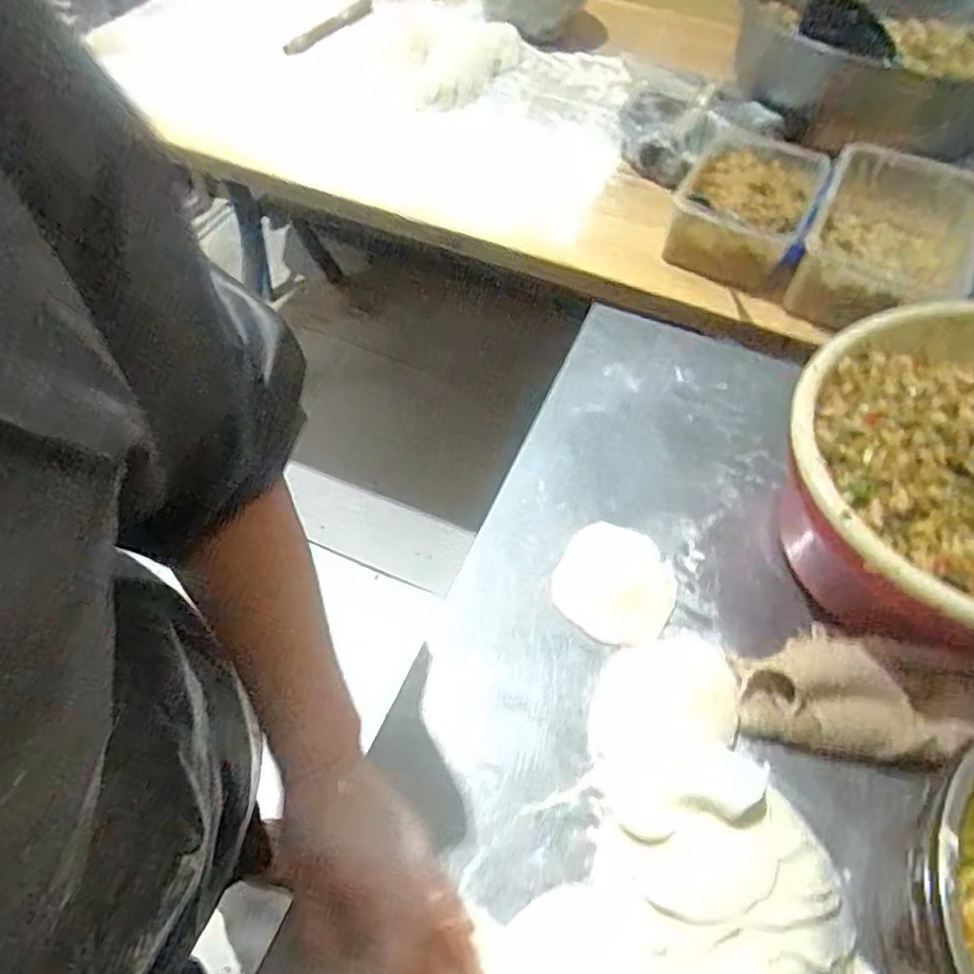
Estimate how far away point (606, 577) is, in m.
0.515
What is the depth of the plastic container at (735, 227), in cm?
84.2
